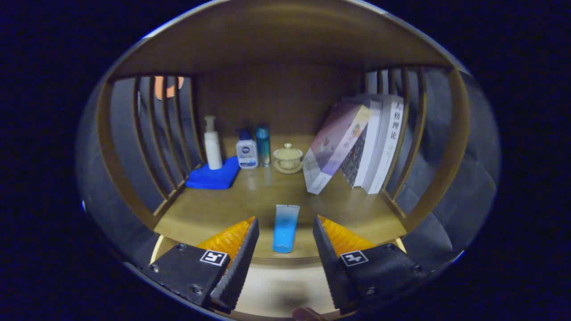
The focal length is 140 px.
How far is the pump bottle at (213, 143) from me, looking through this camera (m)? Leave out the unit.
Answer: 0.37
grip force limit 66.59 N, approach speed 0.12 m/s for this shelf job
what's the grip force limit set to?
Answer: 66.59 N
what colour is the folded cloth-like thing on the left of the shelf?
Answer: It's bright blue.
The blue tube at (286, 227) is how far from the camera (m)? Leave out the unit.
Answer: 0.20
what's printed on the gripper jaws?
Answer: black and white square markers
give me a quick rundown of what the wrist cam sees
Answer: A wooden shelf with slatted sides holds a few toiletry bottles, a small lidded bowl and some leaning books. A blue tube sits near the front, between the two gripper jaws. The view is a round fisheye image with dark corners.
